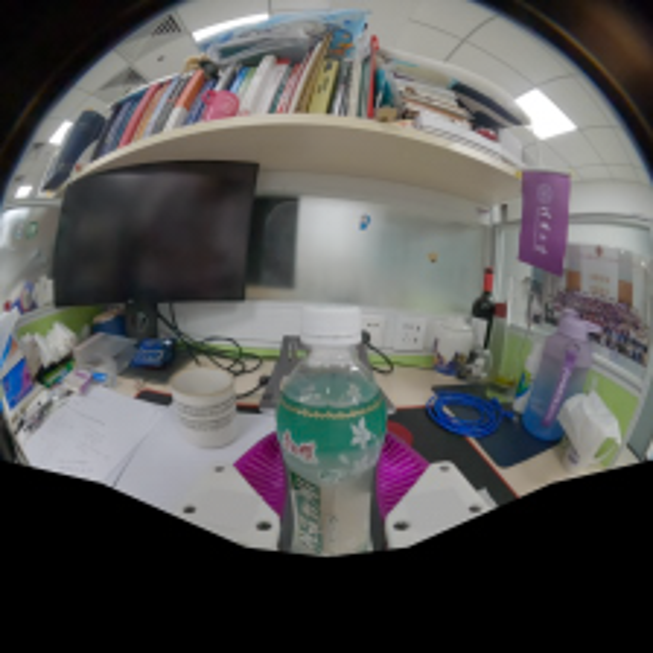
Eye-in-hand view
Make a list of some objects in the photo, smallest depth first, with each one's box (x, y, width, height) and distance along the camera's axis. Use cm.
- white mug: [169, 367, 67, 82], 25.9 cm
- blue cable coil: [426, 391, 87, 46], 39.4 cm
- black monitor: [52, 160, 207, 146], 45.1 cm
- wine bottle: [472, 268, 24, 82], 55.9 cm

